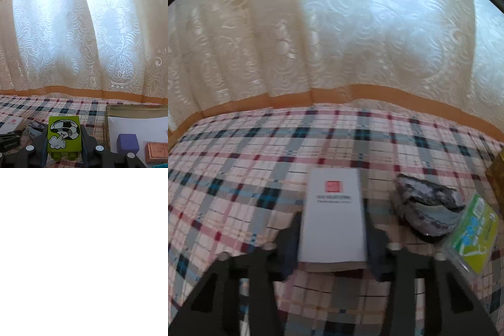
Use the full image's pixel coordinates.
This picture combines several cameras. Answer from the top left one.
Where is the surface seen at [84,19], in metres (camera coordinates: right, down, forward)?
(0.009, -0.180, 0.260)

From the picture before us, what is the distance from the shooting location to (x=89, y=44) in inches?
11.47

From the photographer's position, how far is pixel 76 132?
9.1 centimetres

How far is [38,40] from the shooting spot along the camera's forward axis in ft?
1.071

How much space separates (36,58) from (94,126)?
29.1cm

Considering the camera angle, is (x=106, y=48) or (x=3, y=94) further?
(x=3, y=94)

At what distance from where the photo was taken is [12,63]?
0.343 meters

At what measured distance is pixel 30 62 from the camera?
0.340 m

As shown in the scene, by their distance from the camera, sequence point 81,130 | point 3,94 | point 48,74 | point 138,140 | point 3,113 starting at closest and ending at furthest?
point 81,130 < point 138,140 < point 3,113 < point 48,74 < point 3,94

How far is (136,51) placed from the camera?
0.279 metres

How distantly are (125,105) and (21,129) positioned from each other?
268 mm

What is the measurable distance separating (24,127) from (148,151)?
11.50 inches

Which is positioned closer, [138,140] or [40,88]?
[138,140]

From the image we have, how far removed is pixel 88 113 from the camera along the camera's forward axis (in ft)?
0.955

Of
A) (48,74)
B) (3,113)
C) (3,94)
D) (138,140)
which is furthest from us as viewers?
(3,94)

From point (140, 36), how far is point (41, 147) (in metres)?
0.337

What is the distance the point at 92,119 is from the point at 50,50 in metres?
0.273

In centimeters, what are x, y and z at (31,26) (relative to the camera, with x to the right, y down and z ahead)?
(-16.4, -20.7, 29.7)

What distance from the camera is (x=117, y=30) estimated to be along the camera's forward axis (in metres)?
0.270

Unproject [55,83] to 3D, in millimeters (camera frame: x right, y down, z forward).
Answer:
(-108, -2, 394)

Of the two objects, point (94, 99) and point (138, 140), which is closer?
point (138, 140)

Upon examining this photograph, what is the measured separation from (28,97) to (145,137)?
1.359 feet

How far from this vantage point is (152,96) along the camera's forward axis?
33.1cm
